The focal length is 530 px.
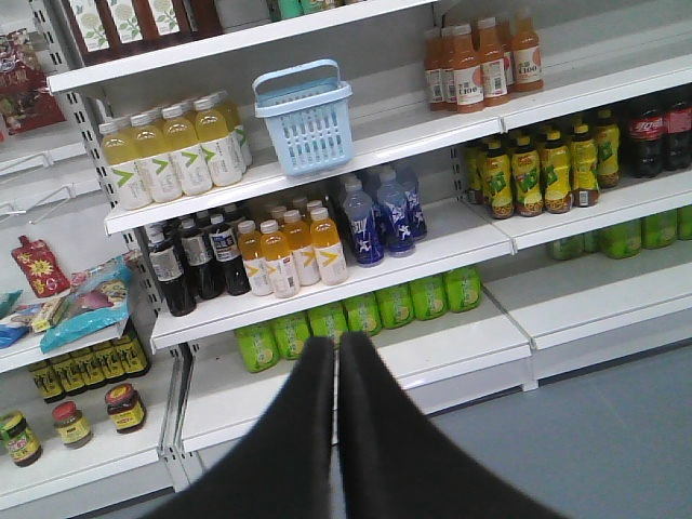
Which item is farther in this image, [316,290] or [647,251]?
[647,251]

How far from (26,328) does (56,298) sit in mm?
126

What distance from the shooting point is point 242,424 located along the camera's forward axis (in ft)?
4.239

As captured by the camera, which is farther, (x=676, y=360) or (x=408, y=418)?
(x=676, y=360)

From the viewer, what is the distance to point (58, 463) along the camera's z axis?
4.234 feet

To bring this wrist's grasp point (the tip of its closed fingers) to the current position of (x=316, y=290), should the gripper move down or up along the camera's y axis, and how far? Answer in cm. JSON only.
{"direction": "down", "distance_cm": 10.1}

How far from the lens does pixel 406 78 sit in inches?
58.28

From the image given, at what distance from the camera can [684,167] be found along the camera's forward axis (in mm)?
1337

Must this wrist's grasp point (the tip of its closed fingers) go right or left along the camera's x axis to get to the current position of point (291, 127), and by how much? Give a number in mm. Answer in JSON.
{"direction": "left", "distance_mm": 81}

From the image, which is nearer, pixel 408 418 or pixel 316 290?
pixel 408 418

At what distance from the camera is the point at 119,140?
1.108m

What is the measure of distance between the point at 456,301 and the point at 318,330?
38.0cm

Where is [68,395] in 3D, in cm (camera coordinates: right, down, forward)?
(-75.7, 45.9, 155.1)

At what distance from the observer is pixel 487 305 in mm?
1457

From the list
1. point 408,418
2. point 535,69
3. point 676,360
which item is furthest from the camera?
point 676,360

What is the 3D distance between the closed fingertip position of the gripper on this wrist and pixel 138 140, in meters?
1.088

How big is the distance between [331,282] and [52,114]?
0.822m

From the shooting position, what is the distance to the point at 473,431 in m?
1.298

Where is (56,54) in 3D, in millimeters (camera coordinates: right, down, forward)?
(-676, -446, 1325)

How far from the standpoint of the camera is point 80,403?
1.497m

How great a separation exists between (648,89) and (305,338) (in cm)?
99.7

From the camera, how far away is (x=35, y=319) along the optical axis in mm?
1301

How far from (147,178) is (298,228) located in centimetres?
35.4

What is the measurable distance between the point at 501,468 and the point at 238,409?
2.065ft

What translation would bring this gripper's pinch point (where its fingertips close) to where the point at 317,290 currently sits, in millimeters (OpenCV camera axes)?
(-35, 101, 1159)

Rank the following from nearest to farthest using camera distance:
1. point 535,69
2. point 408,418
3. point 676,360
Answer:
point 408,418
point 535,69
point 676,360

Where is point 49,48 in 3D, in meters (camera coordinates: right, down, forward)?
(-0.687, -0.458, 1.311)
